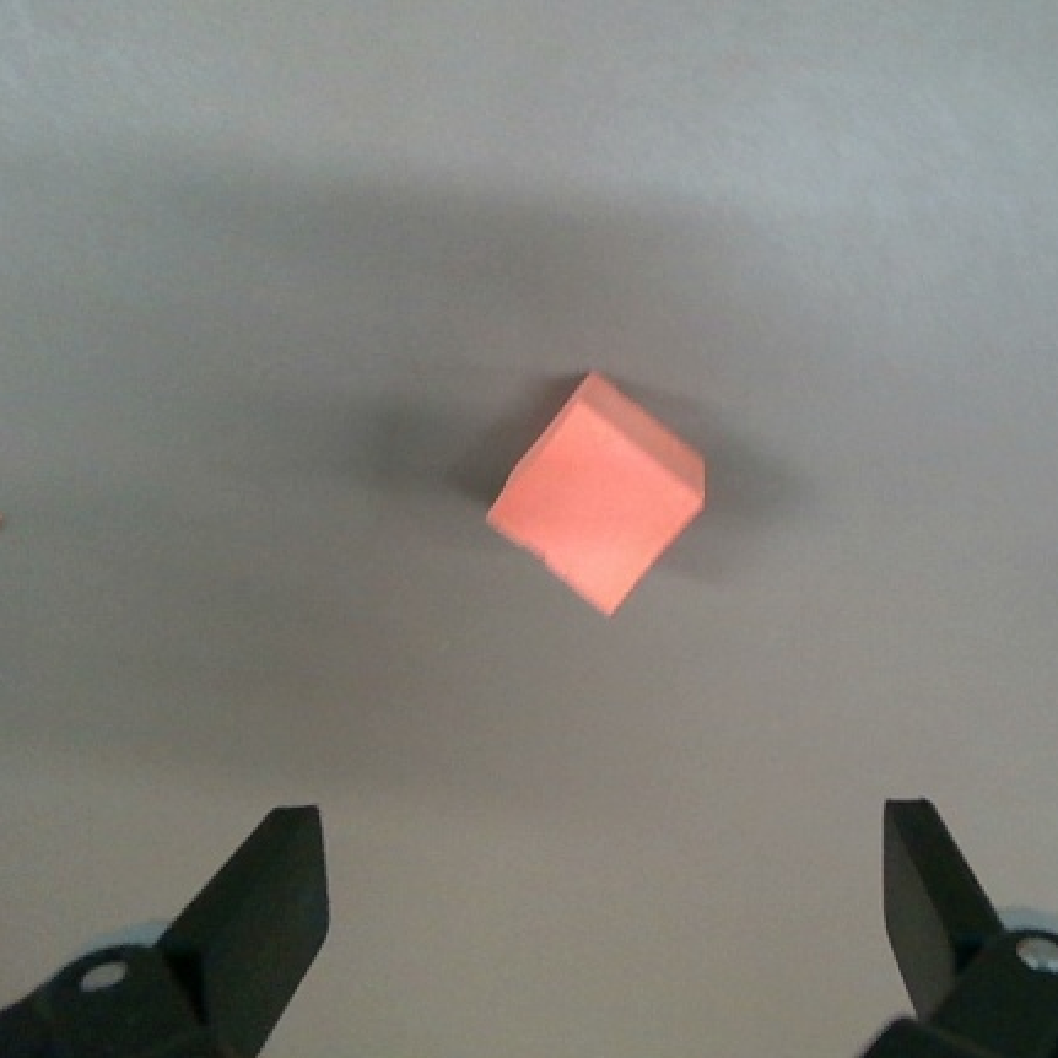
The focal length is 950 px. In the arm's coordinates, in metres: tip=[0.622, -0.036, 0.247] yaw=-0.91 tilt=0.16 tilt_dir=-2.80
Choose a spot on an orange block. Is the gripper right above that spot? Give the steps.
Orange block: at (605, 489)
Going straight down, the gripper lands at: (661, 492)
Gap right in the picture ≈ -0.022 m
Gap up in the picture ≈ 0.002 m
Picture right, in the arm's axes = (cos(yaw), sin(yaw)) = (cos(-0.91), sin(-0.91)) = (0.614, -0.790)
Picture up, in the arm's axes = (-sin(yaw), cos(yaw)) = (0.790, 0.614)
Move = gap right × picture right + gap up × picture up = -0.022 × (0.614, -0.790) + 0.002 × (0.790, 0.614) = (-0.012, 0.019) m
New position = tip + move = (0.622, -0.036) + (-0.012, 0.019) = (0.610, -0.017) m
Length of the move = √((-0.012)² + 0.019²) = 0.022 m
Lined up (within 0.02 m)? 0.022 ≥ 0.02, so no
